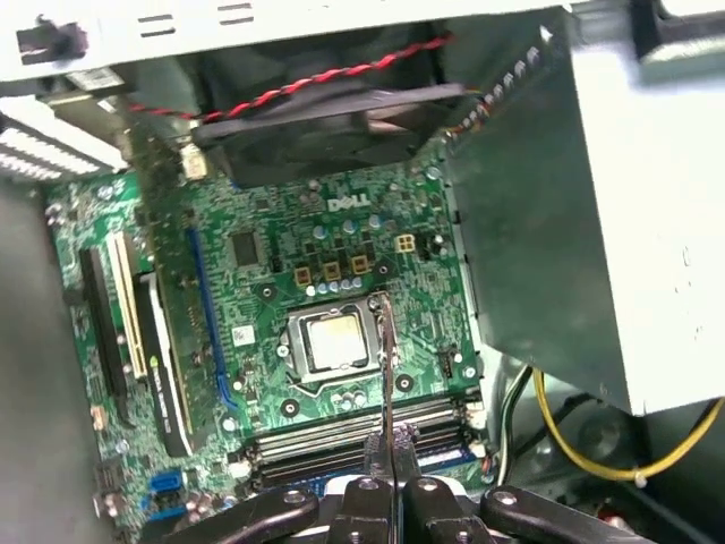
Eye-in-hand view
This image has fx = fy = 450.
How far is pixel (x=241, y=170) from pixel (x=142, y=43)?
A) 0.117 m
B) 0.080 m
B
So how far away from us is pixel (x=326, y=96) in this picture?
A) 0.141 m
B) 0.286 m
A
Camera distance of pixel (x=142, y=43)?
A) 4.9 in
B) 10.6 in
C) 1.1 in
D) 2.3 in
A
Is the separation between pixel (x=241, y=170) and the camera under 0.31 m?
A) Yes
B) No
A
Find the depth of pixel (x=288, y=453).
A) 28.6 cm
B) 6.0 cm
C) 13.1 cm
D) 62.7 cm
A
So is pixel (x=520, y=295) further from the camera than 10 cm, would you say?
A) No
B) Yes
B
